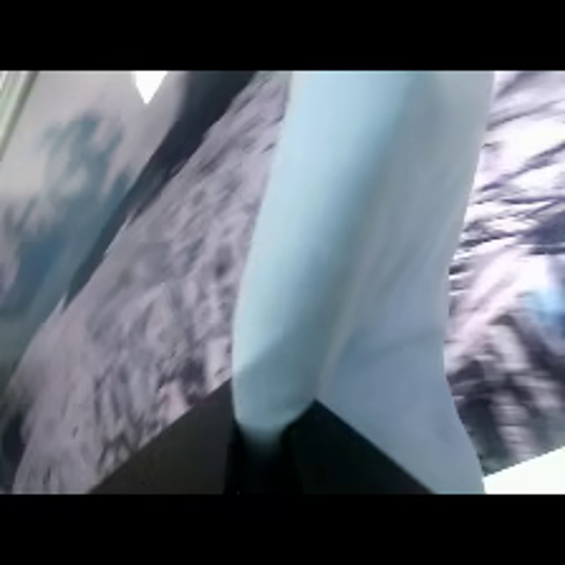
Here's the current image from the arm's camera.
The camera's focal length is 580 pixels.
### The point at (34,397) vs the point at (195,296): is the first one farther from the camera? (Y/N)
Y

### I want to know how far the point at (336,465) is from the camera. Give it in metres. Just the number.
0.099

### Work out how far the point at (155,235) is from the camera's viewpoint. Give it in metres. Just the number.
0.649

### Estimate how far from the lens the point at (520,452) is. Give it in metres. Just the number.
0.388

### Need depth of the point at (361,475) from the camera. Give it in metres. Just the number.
0.096

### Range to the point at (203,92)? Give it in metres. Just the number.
0.571

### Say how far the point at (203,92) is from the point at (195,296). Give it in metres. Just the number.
0.204

